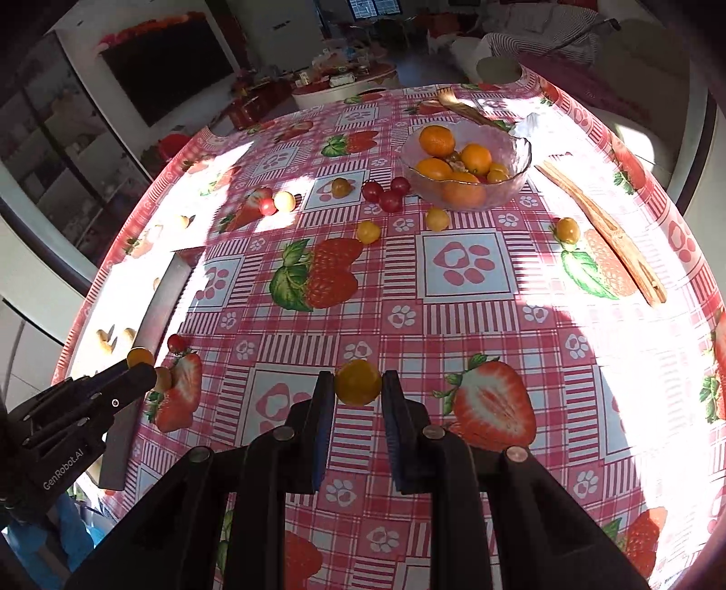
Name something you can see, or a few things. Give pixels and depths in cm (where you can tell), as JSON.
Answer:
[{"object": "glass bowl", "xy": [464, 156]}, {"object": "strawberry-print tablecloth", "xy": [453, 309], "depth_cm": 18.8}]

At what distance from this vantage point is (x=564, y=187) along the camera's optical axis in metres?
0.208

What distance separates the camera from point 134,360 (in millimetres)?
142

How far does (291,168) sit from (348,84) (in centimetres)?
145.1

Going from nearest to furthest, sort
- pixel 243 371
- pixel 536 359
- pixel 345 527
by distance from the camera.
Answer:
1. pixel 345 527
2. pixel 536 359
3. pixel 243 371

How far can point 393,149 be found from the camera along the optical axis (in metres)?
0.317

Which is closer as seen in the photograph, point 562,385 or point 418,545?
point 418,545

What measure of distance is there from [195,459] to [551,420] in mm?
181

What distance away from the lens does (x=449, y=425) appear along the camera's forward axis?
0.492 ft

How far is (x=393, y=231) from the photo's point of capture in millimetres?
240

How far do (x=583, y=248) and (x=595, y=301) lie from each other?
0.053 metres

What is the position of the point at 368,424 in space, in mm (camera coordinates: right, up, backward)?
(8, -71, -164)

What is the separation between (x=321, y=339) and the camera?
0.205 metres

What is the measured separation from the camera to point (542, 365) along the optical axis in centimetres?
14.9

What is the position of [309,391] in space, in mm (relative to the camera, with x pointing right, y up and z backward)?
(-32, -56, -186)

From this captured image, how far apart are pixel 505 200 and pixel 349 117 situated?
0.365 m

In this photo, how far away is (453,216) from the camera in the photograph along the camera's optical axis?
0.232 metres

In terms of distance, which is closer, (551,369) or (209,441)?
(551,369)
